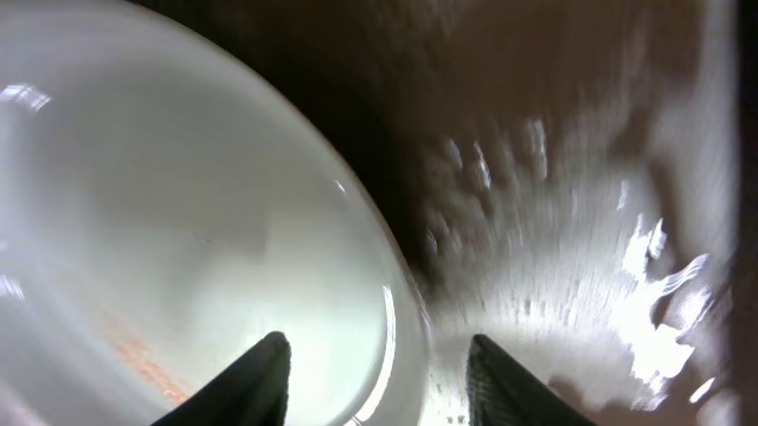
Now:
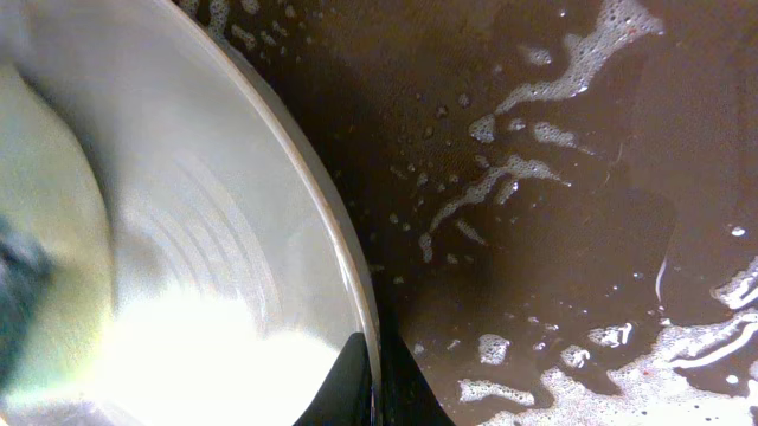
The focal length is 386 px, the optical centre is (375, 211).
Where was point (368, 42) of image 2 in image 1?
out of view
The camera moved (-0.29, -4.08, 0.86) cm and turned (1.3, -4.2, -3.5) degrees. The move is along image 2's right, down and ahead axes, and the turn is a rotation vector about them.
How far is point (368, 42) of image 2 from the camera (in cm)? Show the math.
In image 1: out of view, so can't triangulate
Depth by eye ≈ 7.5 cm
